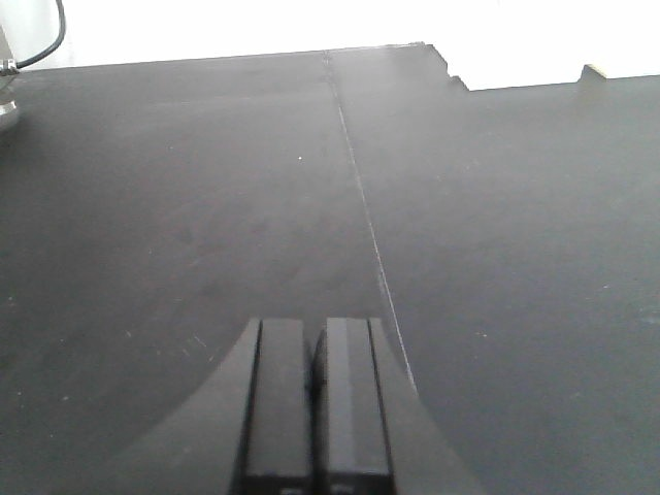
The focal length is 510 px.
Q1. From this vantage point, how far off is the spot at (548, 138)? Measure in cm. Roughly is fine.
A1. Approximately 50 cm

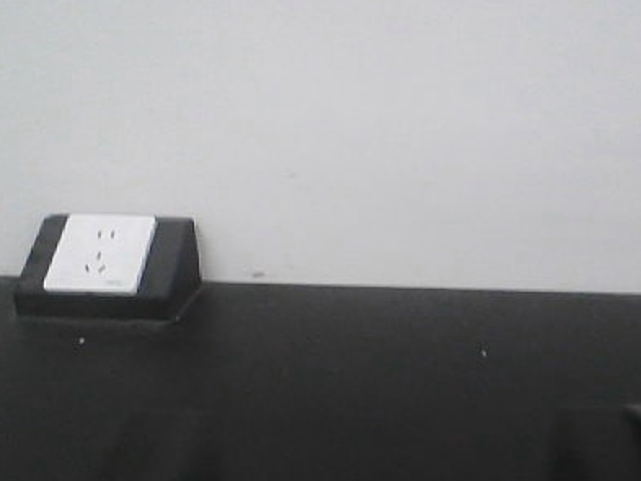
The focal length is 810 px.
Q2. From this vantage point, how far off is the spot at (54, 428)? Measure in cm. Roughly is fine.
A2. Approximately 58 cm

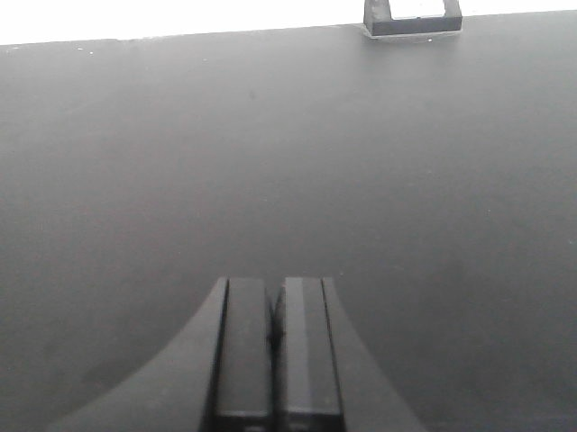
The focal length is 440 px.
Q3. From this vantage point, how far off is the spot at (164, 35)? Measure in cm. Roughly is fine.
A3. Approximately 84 cm

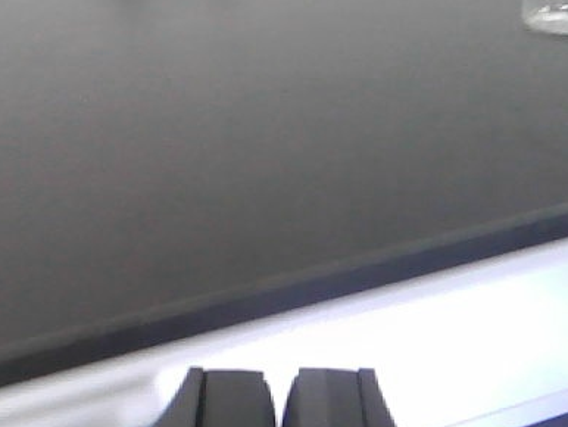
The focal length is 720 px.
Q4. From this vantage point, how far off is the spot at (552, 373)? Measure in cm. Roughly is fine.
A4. Approximately 124 cm

